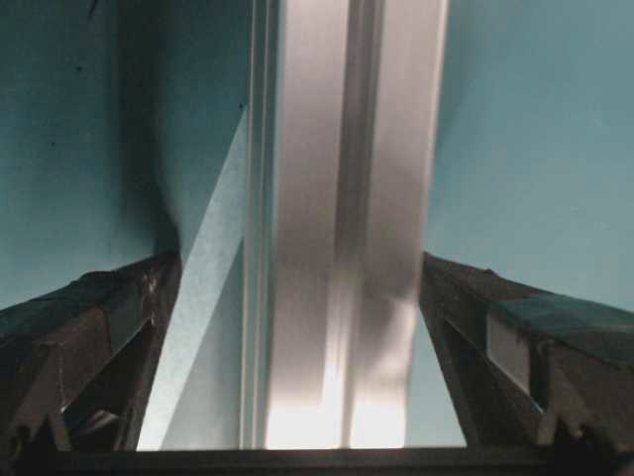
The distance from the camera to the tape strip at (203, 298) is 17.6 centimetres.
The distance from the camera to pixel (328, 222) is 11.3 centimetres.
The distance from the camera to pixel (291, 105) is 10.7 centimetres.
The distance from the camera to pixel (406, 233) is 11.8 centimetres.
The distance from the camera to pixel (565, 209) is 19.0 centimetres.
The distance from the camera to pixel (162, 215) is 16.8 centimetres.
